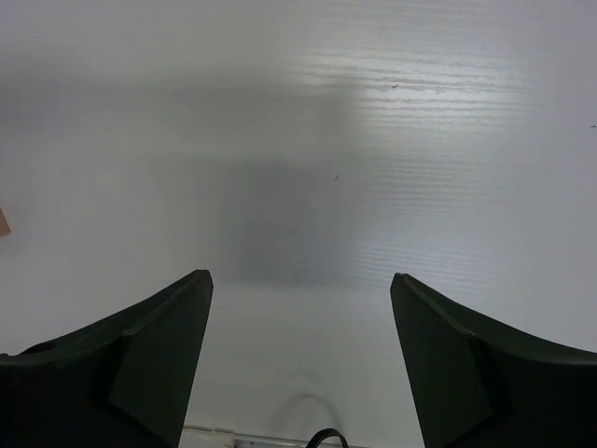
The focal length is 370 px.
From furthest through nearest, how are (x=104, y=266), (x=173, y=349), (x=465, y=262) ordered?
(x=104, y=266) > (x=465, y=262) > (x=173, y=349)

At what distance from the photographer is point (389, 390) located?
29.5 centimetres

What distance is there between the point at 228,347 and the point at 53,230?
0.531 feet

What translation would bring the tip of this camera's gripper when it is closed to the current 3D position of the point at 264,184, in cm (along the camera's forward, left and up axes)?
(10.1, 2.5, 5.2)

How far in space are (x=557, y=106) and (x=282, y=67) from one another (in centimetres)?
16.8

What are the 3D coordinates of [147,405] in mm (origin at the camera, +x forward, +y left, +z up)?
(90, 39, -44)

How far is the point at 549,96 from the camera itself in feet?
0.712

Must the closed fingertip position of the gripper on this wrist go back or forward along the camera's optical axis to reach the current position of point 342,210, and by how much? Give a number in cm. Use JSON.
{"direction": "forward", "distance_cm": 10.2}

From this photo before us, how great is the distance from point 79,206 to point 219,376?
0.173 m

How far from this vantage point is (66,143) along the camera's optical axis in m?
0.254

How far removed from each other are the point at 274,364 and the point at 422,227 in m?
0.160

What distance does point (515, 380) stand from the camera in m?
0.063

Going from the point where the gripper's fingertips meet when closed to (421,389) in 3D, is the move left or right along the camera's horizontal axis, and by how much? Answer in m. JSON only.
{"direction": "right", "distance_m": 0.039}

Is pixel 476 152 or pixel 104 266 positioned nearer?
pixel 476 152

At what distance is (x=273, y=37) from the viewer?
22.1 cm

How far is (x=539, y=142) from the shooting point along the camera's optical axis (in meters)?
0.226

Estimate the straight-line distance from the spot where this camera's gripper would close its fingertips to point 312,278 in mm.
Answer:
122

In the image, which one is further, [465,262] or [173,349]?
[465,262]

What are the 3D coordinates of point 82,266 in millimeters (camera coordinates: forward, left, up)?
(285, 174, -30)

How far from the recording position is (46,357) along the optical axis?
65 millimetres

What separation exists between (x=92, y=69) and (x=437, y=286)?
0.276m

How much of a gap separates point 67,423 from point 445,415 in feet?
0.275

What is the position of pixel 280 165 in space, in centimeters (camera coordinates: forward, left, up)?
(24.5, 1.7, 4.2)

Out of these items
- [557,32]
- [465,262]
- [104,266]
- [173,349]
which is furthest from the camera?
[104,266]

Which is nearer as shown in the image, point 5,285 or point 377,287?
point 377,287

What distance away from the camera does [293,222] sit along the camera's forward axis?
0.257 m

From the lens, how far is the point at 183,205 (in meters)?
0.261
